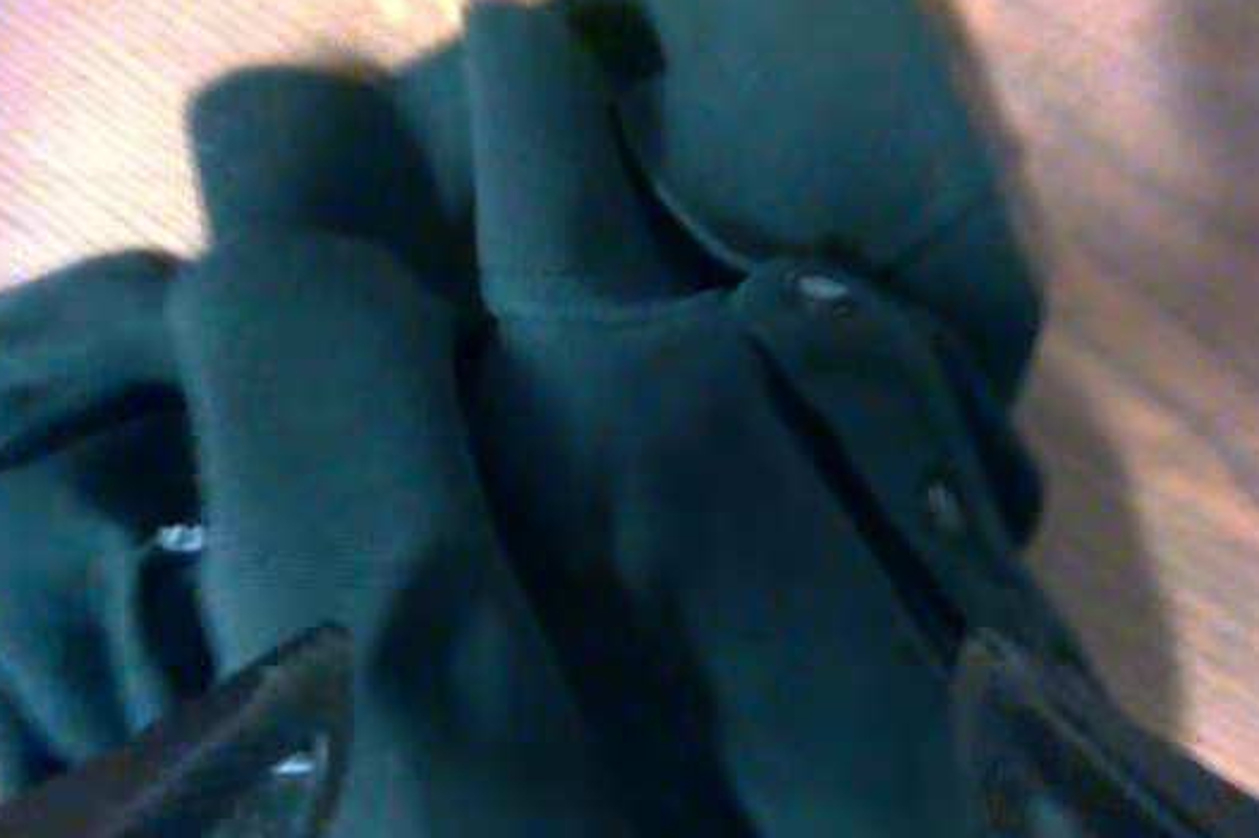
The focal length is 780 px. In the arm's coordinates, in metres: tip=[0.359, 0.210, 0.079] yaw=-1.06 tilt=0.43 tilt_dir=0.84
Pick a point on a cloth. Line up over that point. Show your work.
Cloth: pixel (661, 743)
Spot straight below the gripper: (671, 640)
Gap right in the image: about -0.001 m
Gap up in the image: about -0.013 m
Image right, in the arm's axes = (cos(yaw), sin(yaw)) = (cos(-1.06), sin(-1.06)) = (0.489, -0.872)
Image up, in the arm's axes = (-sin(yaw), cos(yaw)) = (0.872, 0.489)
Move = gap right * image right + gap up * image up = -0.001 * (0.489, -0.872) + (-0.013) * (0.872, 0.489) = (-0.012, -0.005) m
Goal = tip + move = (0.359, 0.210) + (-0.012, -0.005) = (0.347, 0.205) m
Length of the move = sqrt((-0.012)^2 + (-0.005)^2) = 0.013 m
Already lined up (within 0.02 m)? 0.013 < 0.02, so yes
